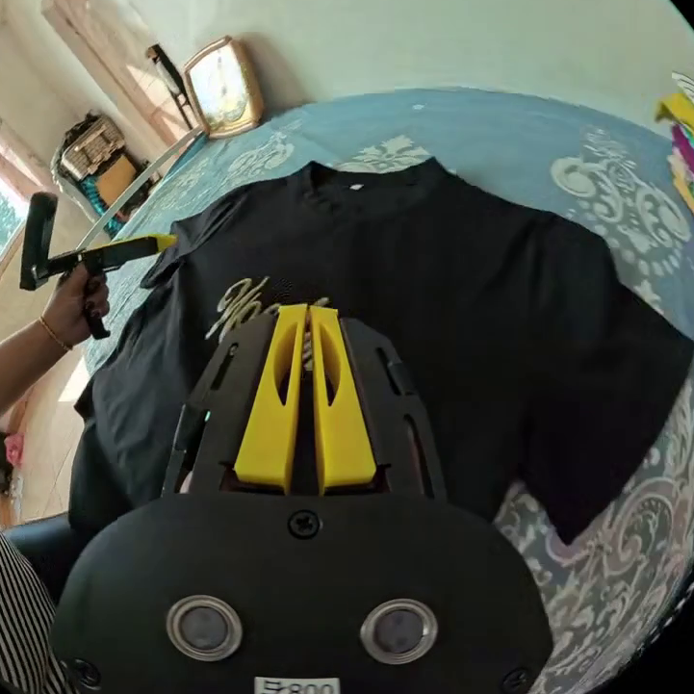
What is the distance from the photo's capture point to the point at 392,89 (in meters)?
0.518

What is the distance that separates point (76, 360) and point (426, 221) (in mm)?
2973

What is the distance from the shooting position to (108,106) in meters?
0.952

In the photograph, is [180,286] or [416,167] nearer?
[416,167]

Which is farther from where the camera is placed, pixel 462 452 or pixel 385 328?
pixel 385 328

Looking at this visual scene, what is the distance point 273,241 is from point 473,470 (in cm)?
37.3

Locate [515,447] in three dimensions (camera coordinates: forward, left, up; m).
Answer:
(0.177, -0.126, -0.075)

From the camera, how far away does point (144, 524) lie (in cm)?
3.9

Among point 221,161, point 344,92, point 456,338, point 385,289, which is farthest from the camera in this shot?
point 221,161

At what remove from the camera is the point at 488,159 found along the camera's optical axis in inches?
12.34

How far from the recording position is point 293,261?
339 millimetres

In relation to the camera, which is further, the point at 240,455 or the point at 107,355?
the point at 107,355

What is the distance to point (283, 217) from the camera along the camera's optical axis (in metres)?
0.393

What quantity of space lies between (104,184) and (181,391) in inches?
100.69

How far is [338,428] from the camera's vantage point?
74 millimetres

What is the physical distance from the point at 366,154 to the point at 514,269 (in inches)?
13.31

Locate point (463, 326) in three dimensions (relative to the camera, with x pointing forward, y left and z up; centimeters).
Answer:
(23.2, -10.4, 1.6)

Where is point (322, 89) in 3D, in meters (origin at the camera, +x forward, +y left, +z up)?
(0.595, 0.040, 0.783)

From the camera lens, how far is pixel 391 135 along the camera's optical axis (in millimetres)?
411

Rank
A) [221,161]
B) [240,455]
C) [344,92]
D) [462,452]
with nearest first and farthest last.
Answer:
[240,455] < [462,452] < [344,92] < [221,161]

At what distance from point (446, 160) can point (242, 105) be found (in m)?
0.831

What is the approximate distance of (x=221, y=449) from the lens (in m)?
0.062

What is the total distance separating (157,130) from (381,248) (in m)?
2.242
